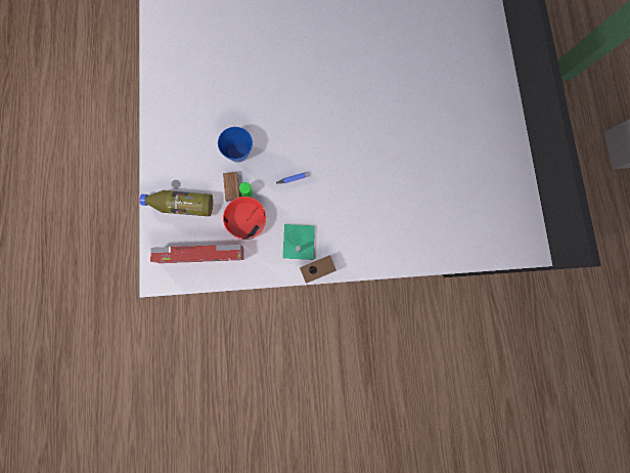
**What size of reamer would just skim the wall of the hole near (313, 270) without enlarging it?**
22 mm

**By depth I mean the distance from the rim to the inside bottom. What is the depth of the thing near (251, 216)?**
43 mm

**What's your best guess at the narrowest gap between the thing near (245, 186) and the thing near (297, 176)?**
60 mm

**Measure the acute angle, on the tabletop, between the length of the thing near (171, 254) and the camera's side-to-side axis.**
3°

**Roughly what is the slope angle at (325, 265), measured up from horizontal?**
0°

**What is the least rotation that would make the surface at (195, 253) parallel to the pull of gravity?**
90°

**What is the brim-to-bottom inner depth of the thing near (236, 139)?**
62 mm

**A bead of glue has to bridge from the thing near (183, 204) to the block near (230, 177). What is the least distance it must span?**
32 mm

